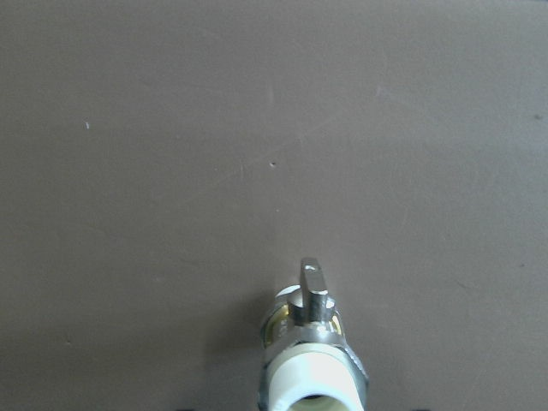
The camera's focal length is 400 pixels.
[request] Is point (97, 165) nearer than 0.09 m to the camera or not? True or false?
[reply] False.
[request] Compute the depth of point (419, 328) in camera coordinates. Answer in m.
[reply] 0.223 m.
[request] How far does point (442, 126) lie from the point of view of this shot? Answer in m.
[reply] 0.210 m.
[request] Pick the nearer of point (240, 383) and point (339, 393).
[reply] Point (339, 393).
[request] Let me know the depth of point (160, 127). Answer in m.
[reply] 0.210 m.
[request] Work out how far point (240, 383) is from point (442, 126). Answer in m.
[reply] 0.180 m.
